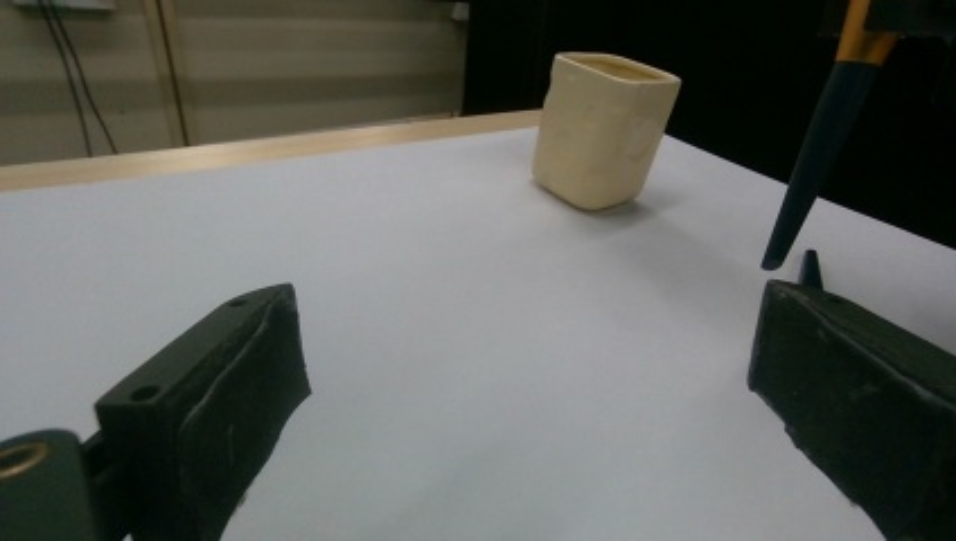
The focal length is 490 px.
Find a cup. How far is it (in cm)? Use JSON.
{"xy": [612, 95], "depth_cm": 35.0}
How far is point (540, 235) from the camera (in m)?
0.363
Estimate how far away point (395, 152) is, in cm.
45.1
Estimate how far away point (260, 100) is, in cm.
141.3
